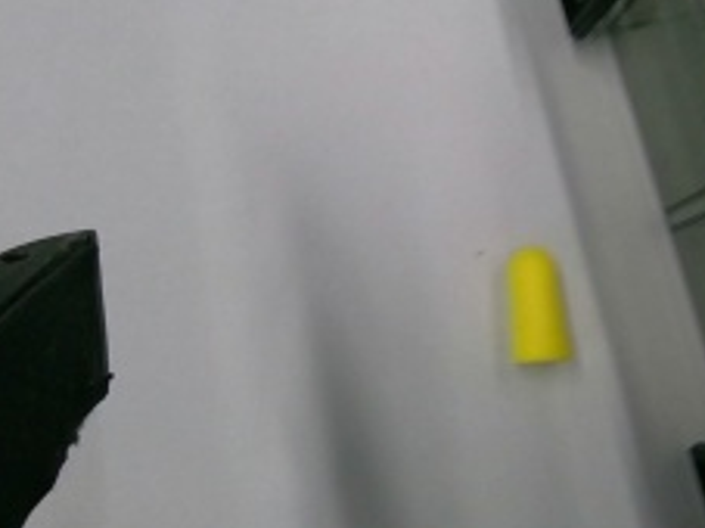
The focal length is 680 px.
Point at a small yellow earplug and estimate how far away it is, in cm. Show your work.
Pixel: (538, 305)
Opposite edges: (526, 246), (543, 360)
Apparent size = √((543 − 526)² + (360 − 246)²) = 115 px
Actual size ≈ 2.4 cm
Depth = focal length × actual size / apparent size = 680 × 2.4 / 115 = 14.2 cm
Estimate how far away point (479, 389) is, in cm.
14.5
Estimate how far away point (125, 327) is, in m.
0.150
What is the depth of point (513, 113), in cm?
15.8
